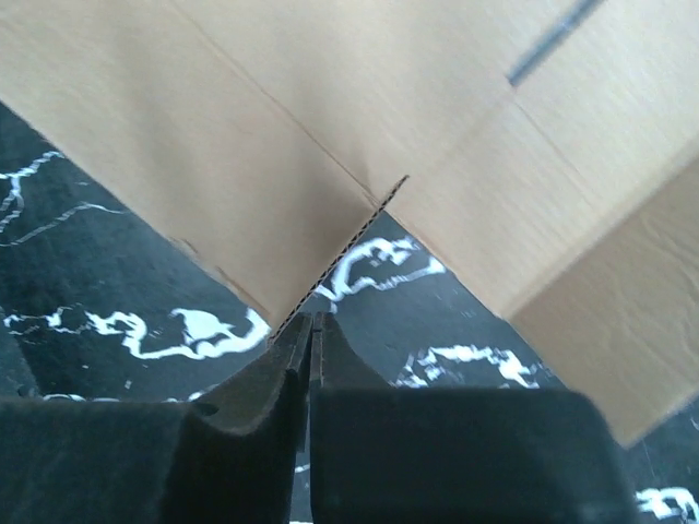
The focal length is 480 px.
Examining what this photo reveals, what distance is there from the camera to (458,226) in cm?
17.8

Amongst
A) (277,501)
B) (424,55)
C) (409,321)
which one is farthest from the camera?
(409,321)

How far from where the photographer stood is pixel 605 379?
0.170 meters

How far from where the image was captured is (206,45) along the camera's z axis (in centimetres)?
15.7

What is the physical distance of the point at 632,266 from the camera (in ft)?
0.573

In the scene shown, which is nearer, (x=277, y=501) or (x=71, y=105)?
(x=277, y=501)

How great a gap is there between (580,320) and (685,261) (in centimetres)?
4.0

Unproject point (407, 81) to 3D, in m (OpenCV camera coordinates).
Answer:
(0.020, -0.061, 0.162)

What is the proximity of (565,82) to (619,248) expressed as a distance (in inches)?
2.52

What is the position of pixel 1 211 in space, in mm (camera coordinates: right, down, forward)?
(-132, -19, 174)

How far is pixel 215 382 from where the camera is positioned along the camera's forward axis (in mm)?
198

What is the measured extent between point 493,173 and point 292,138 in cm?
7.3

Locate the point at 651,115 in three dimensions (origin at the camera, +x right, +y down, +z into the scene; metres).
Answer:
(0.105, -0.051, 0.167)

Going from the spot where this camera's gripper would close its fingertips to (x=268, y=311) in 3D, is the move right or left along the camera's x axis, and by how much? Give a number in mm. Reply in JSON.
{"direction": "left", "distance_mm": 20}

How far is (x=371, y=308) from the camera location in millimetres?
188

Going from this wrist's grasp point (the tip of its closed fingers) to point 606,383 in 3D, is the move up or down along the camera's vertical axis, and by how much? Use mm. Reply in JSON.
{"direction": "down", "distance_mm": 24}

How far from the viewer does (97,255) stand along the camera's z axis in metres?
0.180

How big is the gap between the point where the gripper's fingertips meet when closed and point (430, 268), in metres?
0.058

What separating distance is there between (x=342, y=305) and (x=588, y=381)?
3.72 inches

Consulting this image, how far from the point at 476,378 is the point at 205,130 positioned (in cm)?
14.5

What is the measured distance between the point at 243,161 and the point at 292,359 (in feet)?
0.304

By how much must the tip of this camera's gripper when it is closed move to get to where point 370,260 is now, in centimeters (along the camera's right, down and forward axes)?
(2.0, -2.0, 3.4)

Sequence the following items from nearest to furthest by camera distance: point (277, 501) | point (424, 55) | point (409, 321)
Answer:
point (277, 501), point (424, 55), point (409, 321)

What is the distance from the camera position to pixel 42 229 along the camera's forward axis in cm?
17.6

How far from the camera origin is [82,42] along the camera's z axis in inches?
6.08

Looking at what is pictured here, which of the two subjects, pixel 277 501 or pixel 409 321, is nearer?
pixel 277 501
